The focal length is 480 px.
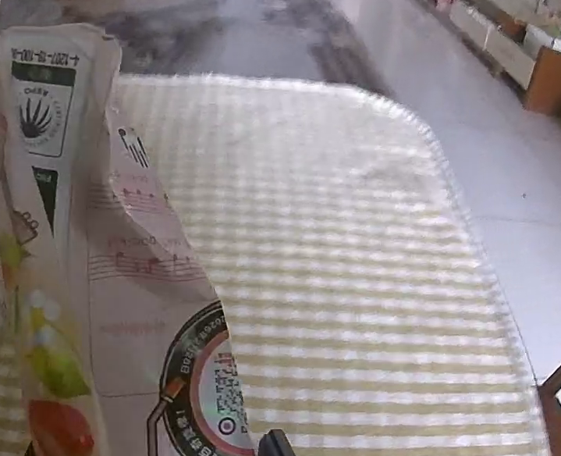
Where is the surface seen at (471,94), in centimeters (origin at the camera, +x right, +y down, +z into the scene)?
(98.0, -68.8, 222.2)

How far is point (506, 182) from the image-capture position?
5.589 feet

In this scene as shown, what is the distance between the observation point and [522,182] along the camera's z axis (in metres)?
1.73

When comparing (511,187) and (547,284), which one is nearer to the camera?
(547,284)

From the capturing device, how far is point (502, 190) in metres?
1.66

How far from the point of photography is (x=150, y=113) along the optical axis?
329mm

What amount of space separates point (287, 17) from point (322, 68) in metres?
0.14

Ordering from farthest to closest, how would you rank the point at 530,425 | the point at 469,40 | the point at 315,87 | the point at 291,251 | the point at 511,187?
the point at 469,40, the point at 511,187, the point at 315,87, the point at 291,251, the point at 530,425

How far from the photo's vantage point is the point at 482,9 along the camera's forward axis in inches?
100.67

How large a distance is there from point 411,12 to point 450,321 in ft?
11.20

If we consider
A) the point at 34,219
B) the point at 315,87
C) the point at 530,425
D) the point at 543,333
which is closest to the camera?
the point at 34,219

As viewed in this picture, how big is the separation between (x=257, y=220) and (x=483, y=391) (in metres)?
0.14

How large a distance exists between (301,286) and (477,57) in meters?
2.92

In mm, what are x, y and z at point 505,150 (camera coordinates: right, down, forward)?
(977, -364, 1885)

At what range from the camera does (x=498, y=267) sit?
135.7 centimetres

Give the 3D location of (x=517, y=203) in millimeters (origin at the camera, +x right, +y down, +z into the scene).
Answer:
(880, -127, 1617)

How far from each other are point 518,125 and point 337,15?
190.3cm

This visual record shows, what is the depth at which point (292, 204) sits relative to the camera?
27.0 cm

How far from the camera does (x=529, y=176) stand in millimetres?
1765

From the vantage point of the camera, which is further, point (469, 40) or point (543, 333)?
point (469, 40)

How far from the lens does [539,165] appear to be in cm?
184.7

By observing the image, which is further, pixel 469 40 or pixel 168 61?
pixel 469 40

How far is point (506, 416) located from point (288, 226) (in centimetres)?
14.7
